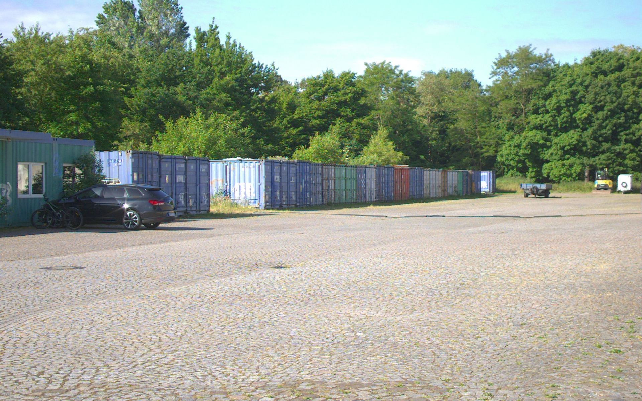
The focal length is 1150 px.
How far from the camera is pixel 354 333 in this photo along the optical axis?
11.2m

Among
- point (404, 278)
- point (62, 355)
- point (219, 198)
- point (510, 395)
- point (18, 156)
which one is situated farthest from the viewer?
point (219, 198)

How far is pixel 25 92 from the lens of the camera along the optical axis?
71.8m

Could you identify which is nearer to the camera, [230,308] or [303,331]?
[303,331]

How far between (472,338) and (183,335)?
9.23 feet

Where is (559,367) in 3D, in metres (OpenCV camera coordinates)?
(1.93, 1.37, 9.20)

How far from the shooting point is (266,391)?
8.22 metres

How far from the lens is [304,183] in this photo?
6278 centimetres

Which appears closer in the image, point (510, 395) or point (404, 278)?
point (510, 395)

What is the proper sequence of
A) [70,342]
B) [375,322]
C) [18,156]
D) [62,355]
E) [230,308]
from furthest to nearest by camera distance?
[18,156], [230,308], [375,322], [70,342], [62,355]

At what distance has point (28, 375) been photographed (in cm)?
908

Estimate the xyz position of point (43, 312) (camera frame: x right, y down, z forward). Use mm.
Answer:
(-3326, 1397, 13839)

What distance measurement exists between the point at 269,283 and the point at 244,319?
16.4ft

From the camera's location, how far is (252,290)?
16.2 meters

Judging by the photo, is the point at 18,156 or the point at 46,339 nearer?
the point at 46,339

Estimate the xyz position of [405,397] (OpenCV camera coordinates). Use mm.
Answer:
(600, 1386, 7934)

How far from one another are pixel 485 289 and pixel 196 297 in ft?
12.7

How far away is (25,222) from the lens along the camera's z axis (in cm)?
3688

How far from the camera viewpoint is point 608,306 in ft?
41.7

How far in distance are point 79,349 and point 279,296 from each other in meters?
4.93

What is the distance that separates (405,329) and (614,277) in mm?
6115

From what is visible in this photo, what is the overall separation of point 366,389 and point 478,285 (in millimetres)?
7658

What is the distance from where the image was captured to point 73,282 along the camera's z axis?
17.6 metres
